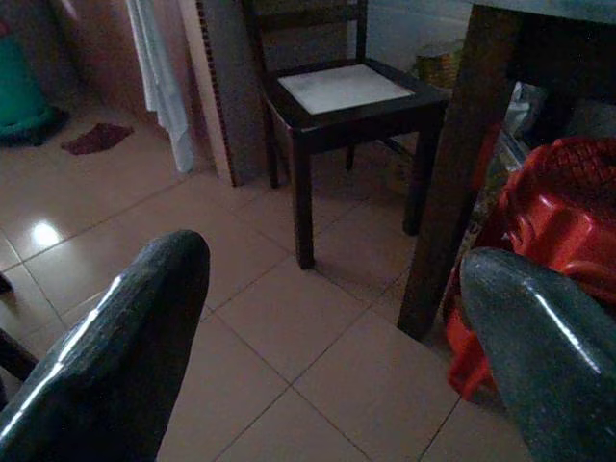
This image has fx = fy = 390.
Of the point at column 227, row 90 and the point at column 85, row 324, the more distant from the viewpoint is the point at column 227, row 90.
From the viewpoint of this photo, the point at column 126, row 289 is 0.07 m away.
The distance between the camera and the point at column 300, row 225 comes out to 0.98 m.
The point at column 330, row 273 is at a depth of 1.08 m.
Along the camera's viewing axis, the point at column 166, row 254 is 0.08 m out.
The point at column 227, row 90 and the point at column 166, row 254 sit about 1.19 m from each other.
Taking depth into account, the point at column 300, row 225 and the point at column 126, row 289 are 0.91 m apart.
